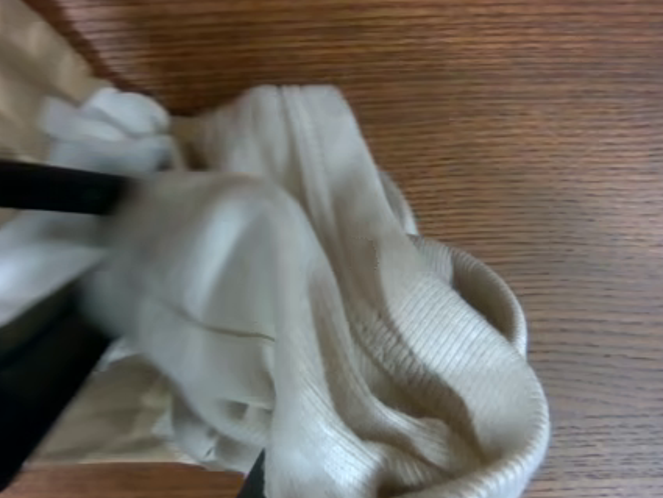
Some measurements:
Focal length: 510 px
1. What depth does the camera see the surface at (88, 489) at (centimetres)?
about 17.6 centimetres
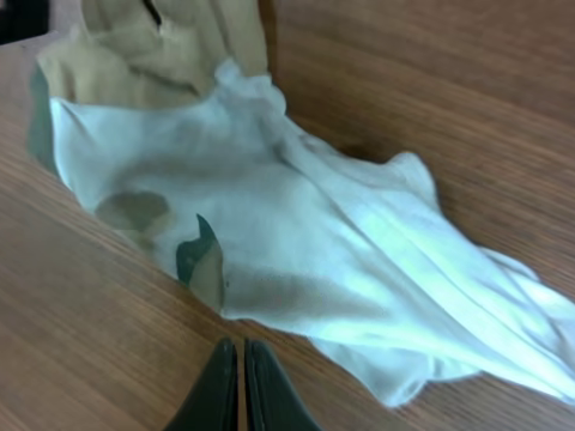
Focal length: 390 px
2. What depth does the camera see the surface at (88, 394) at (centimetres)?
about 21.7 centimetres
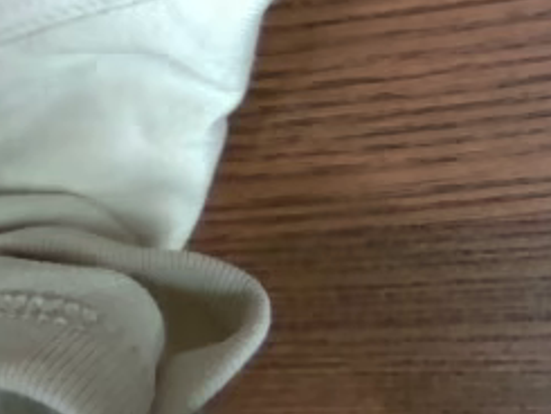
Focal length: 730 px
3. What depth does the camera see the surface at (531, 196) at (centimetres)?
about 12.8 centimetres
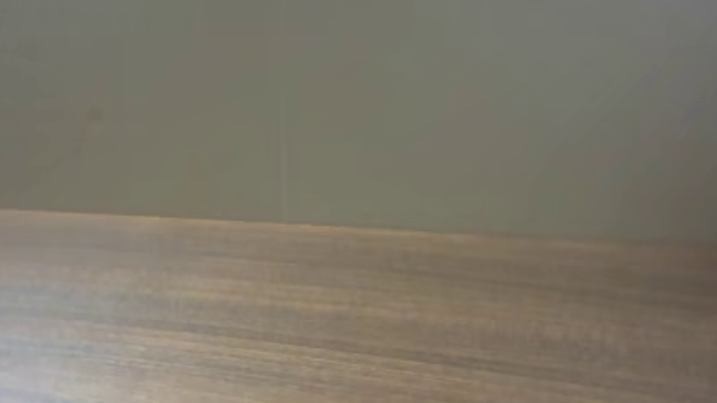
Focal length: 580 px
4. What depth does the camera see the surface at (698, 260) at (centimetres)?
about 56.0 centimetres
